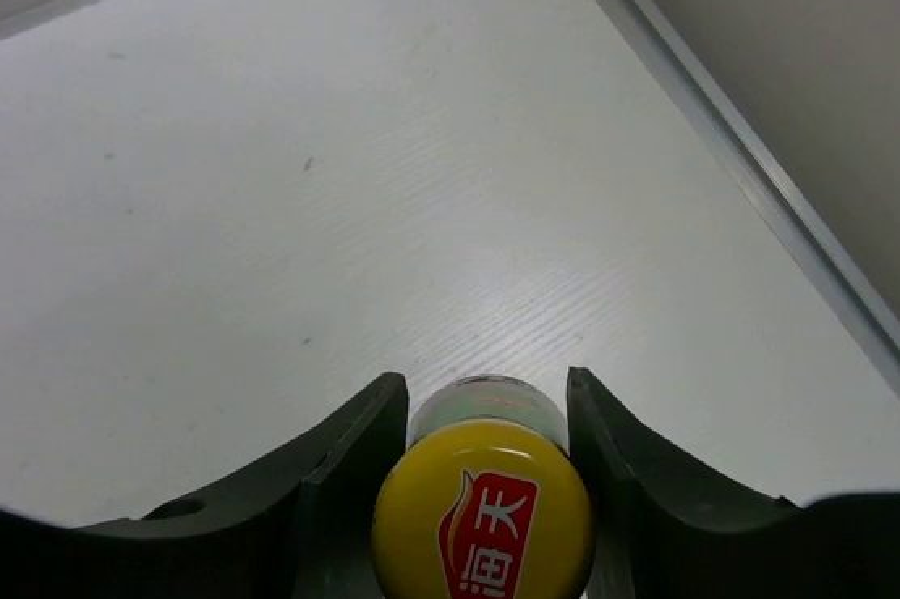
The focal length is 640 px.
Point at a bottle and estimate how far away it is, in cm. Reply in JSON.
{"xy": [481, 520], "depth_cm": 9.1}
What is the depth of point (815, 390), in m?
0.314
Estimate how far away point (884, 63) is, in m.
0.298
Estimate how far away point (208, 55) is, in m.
0.335
